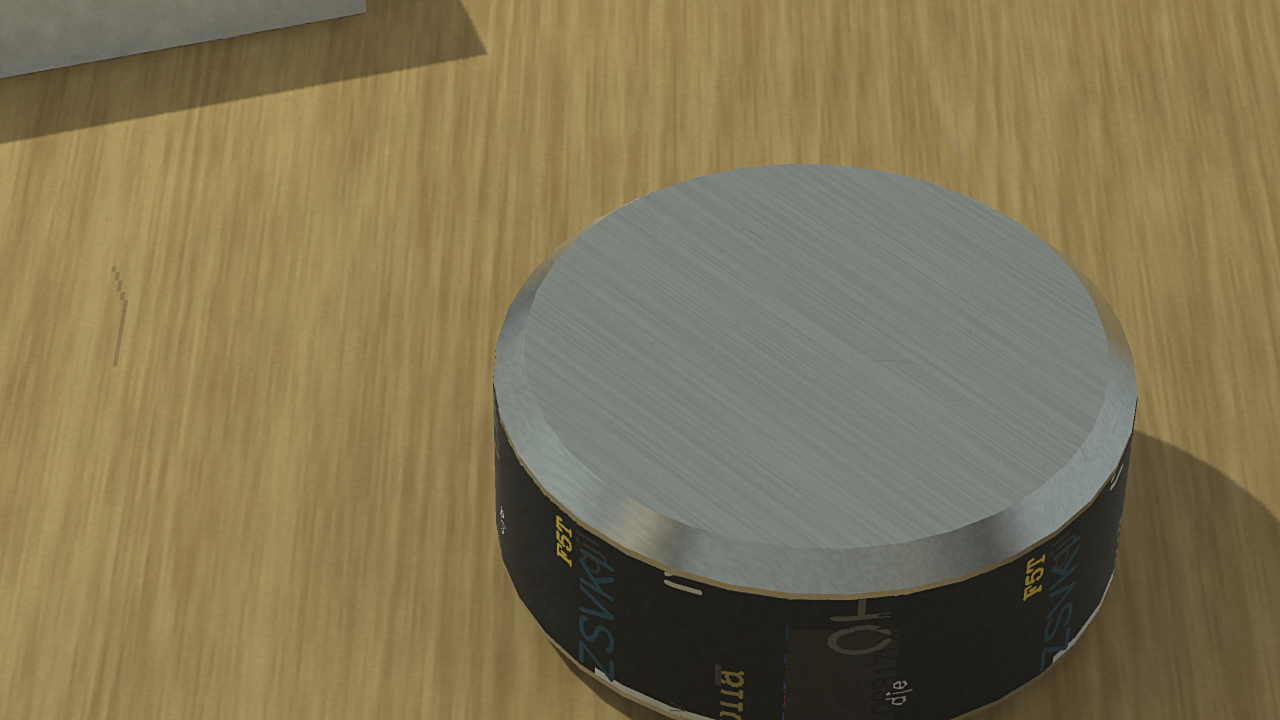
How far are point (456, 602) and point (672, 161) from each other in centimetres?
10.1

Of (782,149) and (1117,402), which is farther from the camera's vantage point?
(782,149)

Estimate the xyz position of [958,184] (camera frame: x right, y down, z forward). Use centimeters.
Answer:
(4.9, -2.7, 57.7)

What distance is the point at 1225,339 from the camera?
1.804 ft

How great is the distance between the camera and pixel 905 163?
1.905 ft

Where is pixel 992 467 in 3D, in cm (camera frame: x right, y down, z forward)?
(4.5, 1.4, 47.7)

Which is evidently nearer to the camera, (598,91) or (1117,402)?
(1117,402)

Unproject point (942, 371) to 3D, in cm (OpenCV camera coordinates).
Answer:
(4.0, 0.2, 49.1)

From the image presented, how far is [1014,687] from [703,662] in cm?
4.2

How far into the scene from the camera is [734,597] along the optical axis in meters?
0.468

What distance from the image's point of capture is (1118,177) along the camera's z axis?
57.8cm

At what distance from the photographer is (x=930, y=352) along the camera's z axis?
494 millimetres

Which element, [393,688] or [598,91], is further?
[598,91]

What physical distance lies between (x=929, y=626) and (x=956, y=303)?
51mm

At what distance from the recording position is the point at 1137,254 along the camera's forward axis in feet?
1.852

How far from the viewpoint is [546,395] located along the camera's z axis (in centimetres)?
48.7

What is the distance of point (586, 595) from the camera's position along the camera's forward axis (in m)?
0.483

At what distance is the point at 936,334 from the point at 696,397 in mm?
34

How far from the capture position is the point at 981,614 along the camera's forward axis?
0.475 meters

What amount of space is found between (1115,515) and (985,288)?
3.6 centimetres

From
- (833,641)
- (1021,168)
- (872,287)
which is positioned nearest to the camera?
(833,641)

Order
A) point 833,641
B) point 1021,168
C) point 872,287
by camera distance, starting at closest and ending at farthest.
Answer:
point 833,641 → point 872,287 → point 1021,168

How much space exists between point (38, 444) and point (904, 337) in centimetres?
12.5
